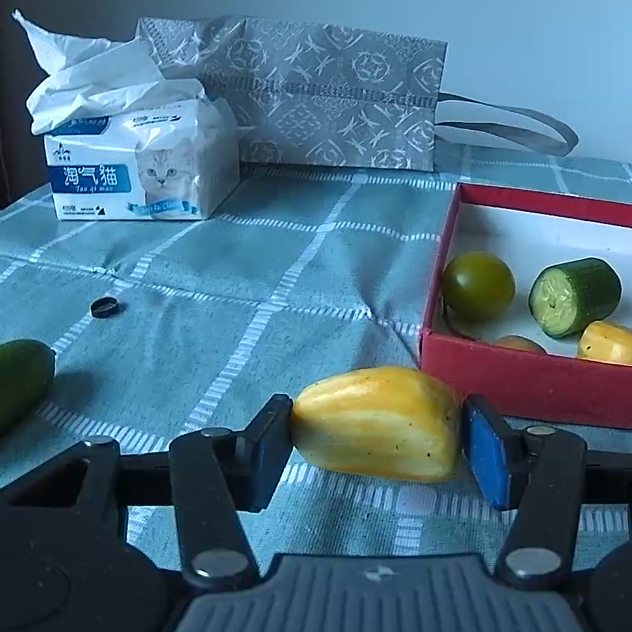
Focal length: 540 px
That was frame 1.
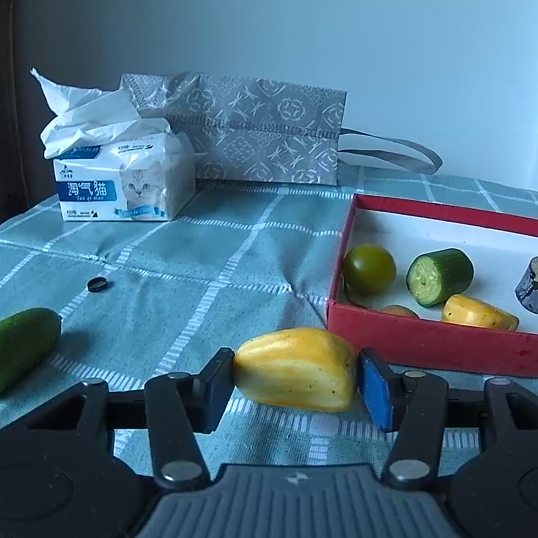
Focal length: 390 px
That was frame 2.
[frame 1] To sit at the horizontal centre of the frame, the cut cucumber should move left.
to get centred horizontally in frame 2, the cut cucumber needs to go left.
